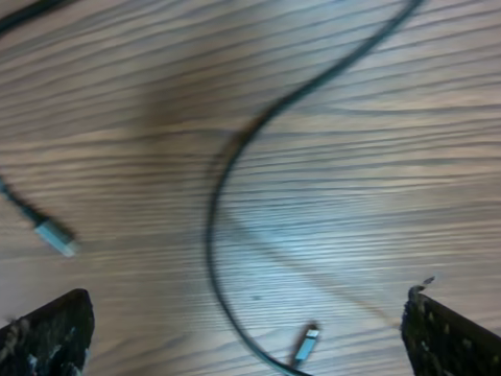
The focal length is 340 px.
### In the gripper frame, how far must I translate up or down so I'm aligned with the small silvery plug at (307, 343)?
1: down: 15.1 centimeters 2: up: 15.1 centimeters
1

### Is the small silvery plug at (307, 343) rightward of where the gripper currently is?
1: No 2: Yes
2

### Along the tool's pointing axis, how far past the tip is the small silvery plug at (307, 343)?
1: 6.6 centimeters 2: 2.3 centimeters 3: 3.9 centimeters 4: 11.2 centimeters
4

